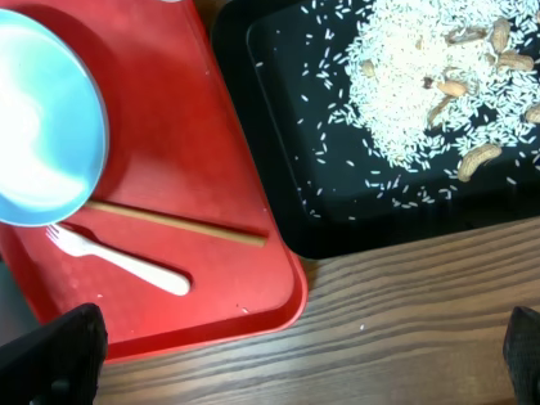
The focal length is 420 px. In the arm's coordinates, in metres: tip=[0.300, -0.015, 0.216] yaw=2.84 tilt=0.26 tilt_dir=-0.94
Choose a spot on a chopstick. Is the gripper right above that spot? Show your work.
Chopstick: pixel (203, 229)
Spot straight below the gripper: (371, 140)
Error right in the image ≈ -0.139 m
Error up in the image ≈ -0.085 m
Image right, in the arm's axes = (cos(yaw), sin(yaw)) = (cos(2.84), sin(2.84)) = (-0.955, 0.297)
Image up, in the arm's axes = (-sin(yaw), cos(yaw)) = (-0.297, -0.955)
Move = error right × image right + error up × image up = -0.139 × (-0.955, 0.297) + (-0.085) × (-0.297, -0.955) = (0.158, 0.040) m
New position = tip + move = (0.300, -0.015) + (0.158, 0.040) = (0.458, 0.025) m
Length of the move = √(0.158² + 0.040²) = 0.163 m
Lined up (within 0.02 m)? 0.163 ≥ 0.02, so no
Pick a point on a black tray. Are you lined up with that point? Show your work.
Black tray: pixel (261, 27)
Spot straight below the gripper: (371, 140)
Error right in the image ≈ -0.082 m
Error up in the image ≈ 0.079 m
Image right, in the arm's axes = (cos(yaw), sin(yaw)) = (cos(2.84), sin(2.84)) = (-0.955, 0.297)
Image up, in the arm's axes = (-sin(yaw), cos(yaw)) = (-0.297, -0.955)
Move = error right × image right + error up × image up = -0.082 × (-0.955, 0.297) + 0.079 × (-0.297, -0.955) = (0.055, -0.100) m
New position = tip + move = (0.300, -0.015) + (0.055, -0.100) = (0.355, -0.115) m
Length of the move = √(0.055² + (-0.100)²) = 0.114 m
Lined up (within 0.02 m)? 0.114 ≥ 0.02, so no
